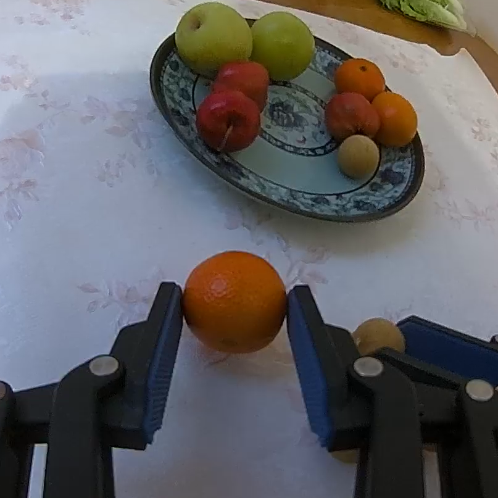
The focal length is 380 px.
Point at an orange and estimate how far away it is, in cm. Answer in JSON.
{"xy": [234, 303], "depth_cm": 11.0}
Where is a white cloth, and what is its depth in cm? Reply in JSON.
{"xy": [8, 202], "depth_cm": 14.6}
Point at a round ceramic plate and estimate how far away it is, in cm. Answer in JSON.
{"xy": [289, 169], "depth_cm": 19.8}
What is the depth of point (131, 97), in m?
0.203
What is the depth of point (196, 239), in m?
0.163
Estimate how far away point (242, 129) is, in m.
0.171
